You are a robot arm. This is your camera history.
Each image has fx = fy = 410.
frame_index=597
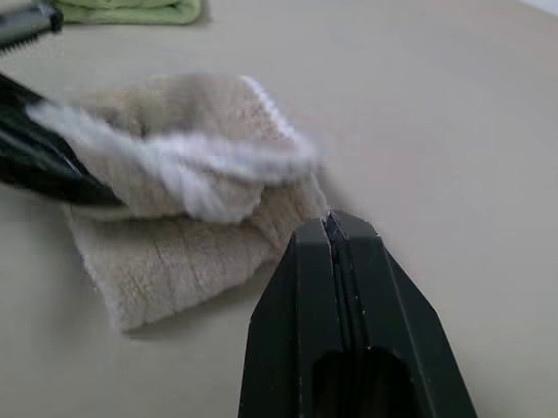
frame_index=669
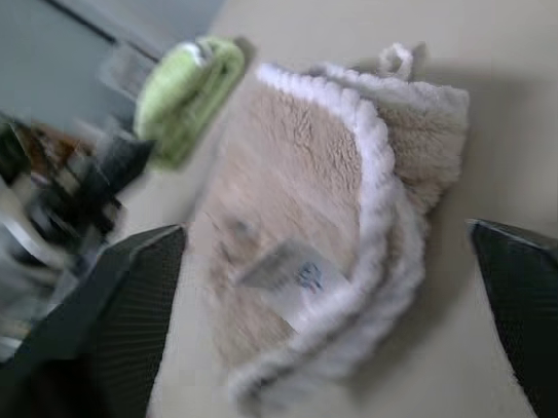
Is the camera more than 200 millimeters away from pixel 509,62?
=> No.
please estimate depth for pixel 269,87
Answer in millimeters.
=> 184
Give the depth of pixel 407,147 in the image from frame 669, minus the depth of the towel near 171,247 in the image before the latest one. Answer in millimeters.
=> -26
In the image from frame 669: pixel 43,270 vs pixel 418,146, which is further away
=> pixel 43,270
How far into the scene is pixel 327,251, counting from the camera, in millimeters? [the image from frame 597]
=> 75
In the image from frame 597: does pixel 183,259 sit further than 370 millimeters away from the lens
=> No.
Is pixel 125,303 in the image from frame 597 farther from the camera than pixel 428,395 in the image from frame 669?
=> Yes.
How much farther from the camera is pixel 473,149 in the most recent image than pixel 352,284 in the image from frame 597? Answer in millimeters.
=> 64
